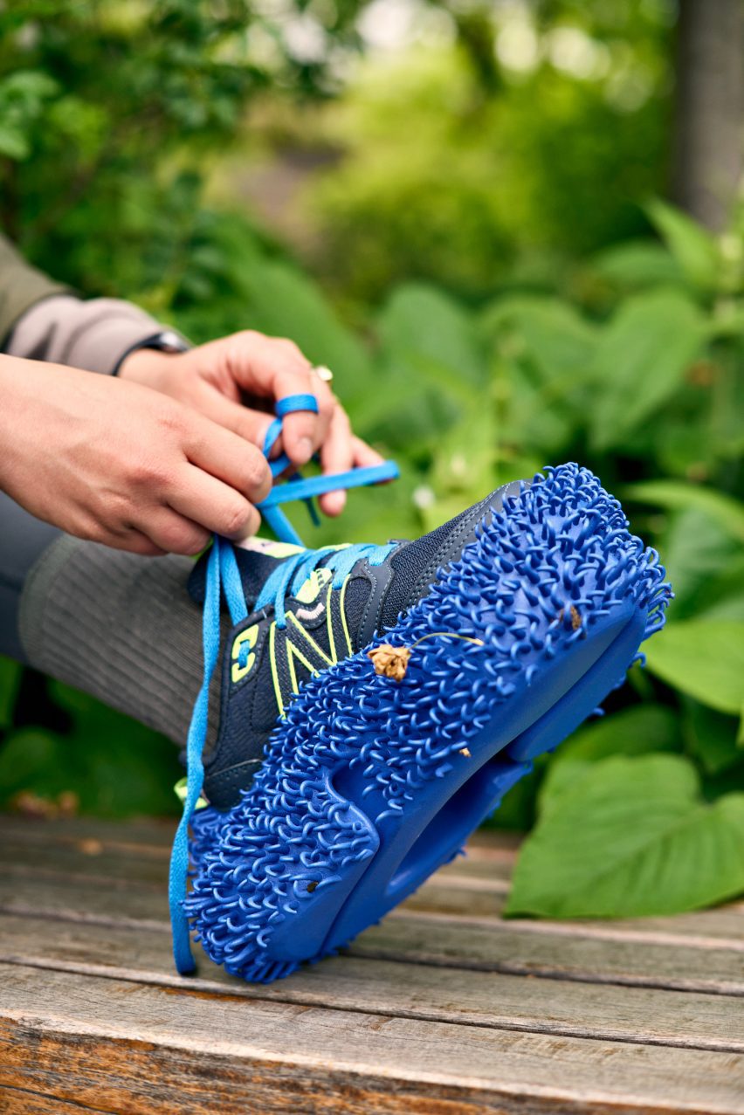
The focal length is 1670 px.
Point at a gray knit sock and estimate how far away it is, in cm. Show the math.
Position in the image: (119, 631)
Edges: (38, 560), (217, 719)
Size in the image = √((217 - 38)² + (719 - 560)²) = 239 px
Actual size ≈ 12.2 cm
Distance from the camera = focal length · actual size / size in the image = 1670 · 12.2 / 239 = 85.2 cm
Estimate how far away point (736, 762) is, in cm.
106.9
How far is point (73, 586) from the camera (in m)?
0.86
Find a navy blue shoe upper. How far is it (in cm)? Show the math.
Position in the image: (312, 631)
Edges: (204, 756), (519, 482)
Size in the image = √((519 - 204)² + (756 - 482)²) = 417 px
Actual size ≈ 19.6 cm
Distance from the camera = focal length · actual size / size in the image = 1670 · 19.6 / 417 = 78.5 cm
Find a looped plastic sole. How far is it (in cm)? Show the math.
Position in the image: (426, 733)
Edges: (212, 956), (623, 519)
Size in the image = √((623 - 212)² + (956 - 519)²) = 600 px
Actual size ≈ 26.1 cm
Distance from the camera = focal length · actual size / size in the image = 1670 · 26.1 / 600 = 72.6 cm
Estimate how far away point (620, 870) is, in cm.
95.0
